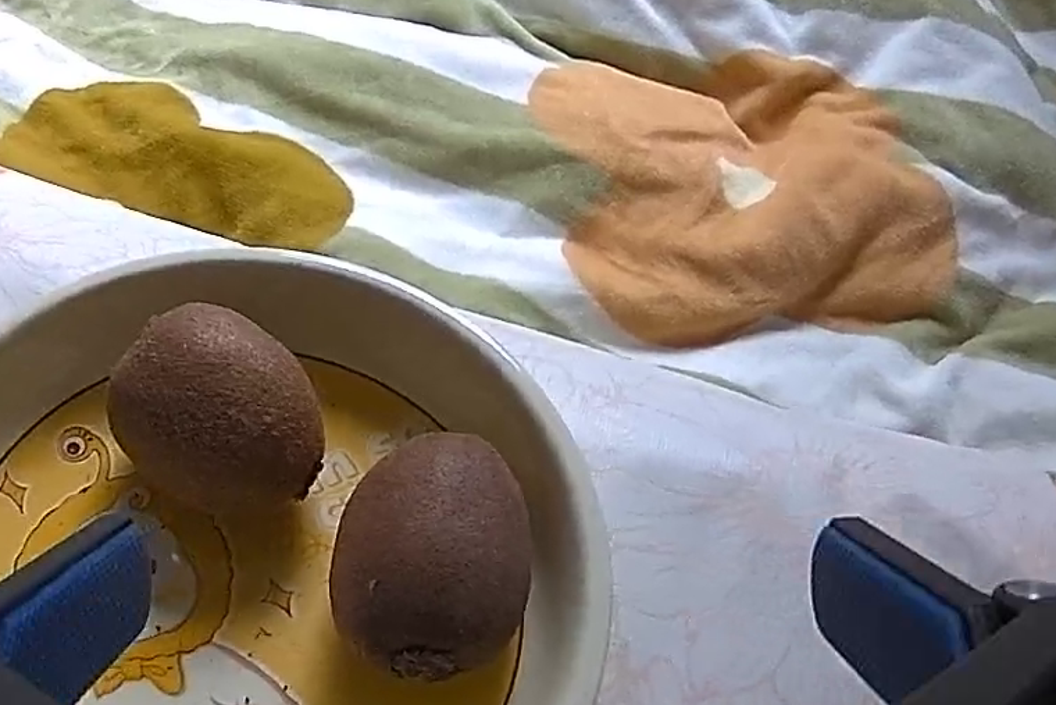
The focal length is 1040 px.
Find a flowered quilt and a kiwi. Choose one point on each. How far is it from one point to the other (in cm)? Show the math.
Flowered quilt: at (823, 88), depth ≈ 68.1 cm
Kiwi: at (430, 577), depth ≈ 24.1 cm
Difference in the image plane ≈ 32.8 cm
Depth difference = 68.1 − 24.1 = 44.0 cm
Straight-line distance = √(difference in the image plane² + depth difference²) = √(32.8² + 44.0²) = 54.9 cm
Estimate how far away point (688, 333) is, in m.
0.57
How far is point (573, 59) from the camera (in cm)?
69.8
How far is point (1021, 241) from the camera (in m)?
0.60
